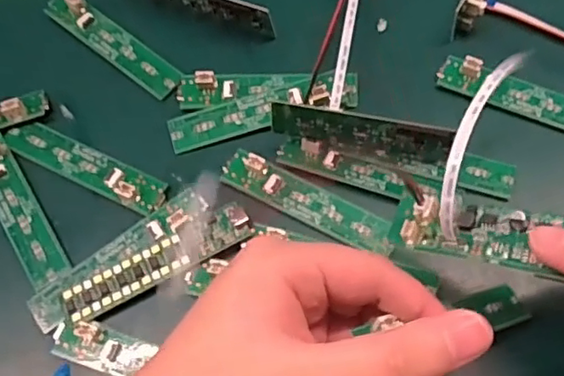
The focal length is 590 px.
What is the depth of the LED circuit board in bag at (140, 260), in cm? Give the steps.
Opposite edges: (30, 312), (238, 204)
True size ≈ 10.0 cm
Apparent size = √((238 - 30)² + (312 - 204)²) = 234 px
Distance = focal length × true size / apparent size = 590 × 10.0 / 234 = 25.2 cm
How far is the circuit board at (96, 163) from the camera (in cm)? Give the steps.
Opposite edges: (10, 129), (162, 203)
True size ≈ 7.7 cm
Apparent size = √((162 - 10)² + (203 - 129)²) = 169 px
Distance = focal length × true size / apparent size = 590 × 7.7 / 169 = 26.9 cm
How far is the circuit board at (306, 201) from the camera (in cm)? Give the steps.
Opposite edges: (225, 162), (393, 247)
True size ≈ 8.3 cm
Apparent size = √((393 - 225)² + (247 - 162)²) = 188 px
Distance = focal length × true size / apparent size = 590 × 8.3 / 188 = 26.0 cm
